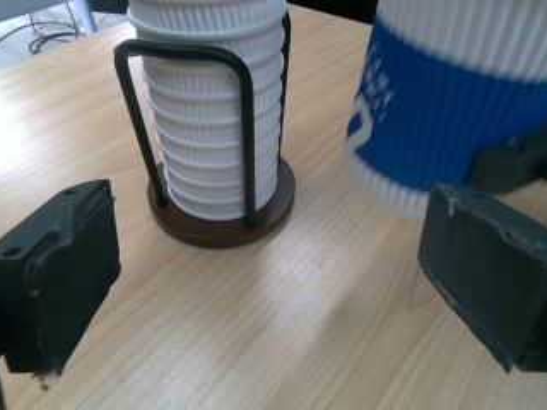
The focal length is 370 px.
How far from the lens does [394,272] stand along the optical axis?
0.777 feet

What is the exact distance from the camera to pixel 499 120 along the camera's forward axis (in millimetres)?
121

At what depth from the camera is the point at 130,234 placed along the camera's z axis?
0.815 feet

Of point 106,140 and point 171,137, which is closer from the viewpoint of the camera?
point 171,137

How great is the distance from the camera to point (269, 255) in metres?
0.241

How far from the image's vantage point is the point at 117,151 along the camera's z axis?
0.310 metres

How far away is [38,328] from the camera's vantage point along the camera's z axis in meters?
0.065

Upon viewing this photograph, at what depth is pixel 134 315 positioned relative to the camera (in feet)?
0.683

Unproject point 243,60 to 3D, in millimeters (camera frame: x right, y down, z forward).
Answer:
(-14, -67, 171)

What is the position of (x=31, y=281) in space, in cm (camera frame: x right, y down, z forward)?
(-4.4, 1.4, 6.3)

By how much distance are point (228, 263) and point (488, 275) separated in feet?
0.600

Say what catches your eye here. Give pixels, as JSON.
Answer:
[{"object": "black wire holder", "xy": [187, 128]}]

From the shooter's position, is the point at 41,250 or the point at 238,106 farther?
the point at 238,106

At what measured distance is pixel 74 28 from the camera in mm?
1948

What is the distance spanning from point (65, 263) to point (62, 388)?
0.148m

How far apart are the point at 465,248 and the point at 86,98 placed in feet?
1.287

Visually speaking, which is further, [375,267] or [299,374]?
[375,267]
